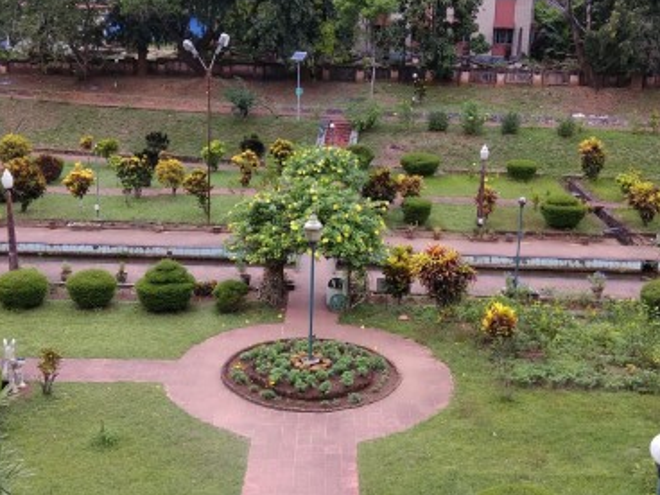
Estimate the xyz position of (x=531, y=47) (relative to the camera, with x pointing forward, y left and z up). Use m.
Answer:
(48.02, -11.09, 10.99)

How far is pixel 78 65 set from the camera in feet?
137

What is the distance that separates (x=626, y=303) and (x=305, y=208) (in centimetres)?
732

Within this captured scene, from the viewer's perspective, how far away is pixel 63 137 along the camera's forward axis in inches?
1440

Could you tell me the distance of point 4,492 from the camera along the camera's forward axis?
696 centimetres

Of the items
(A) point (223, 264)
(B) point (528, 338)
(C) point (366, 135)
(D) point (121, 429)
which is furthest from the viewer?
(C) point (366, 135)

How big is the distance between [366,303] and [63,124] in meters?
22.5

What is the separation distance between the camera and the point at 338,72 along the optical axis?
136 ft

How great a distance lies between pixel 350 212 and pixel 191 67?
2713 cm

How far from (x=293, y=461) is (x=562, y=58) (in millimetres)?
37541

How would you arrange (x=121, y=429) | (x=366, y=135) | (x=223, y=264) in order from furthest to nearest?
1. (x=366, y=135)
2. (x=223, y=264)
3. (x=121, y=429)

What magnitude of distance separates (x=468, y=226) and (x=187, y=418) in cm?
1372

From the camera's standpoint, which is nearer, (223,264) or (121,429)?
(121,429)

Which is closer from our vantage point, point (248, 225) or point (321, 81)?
point (248, 225)

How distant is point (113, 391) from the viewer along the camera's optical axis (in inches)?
590

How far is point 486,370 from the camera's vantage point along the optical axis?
1623cm

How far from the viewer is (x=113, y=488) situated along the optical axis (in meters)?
11.9

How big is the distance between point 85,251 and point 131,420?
947 cm

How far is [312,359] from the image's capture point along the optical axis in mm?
15870

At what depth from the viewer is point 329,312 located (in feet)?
63.0

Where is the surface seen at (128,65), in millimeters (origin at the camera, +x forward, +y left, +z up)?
(42699, 9907, 8936)

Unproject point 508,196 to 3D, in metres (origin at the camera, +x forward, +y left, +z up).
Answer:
(29.28, -5.93, 1.71)

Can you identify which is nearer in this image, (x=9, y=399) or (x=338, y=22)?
(x=9, y=399)
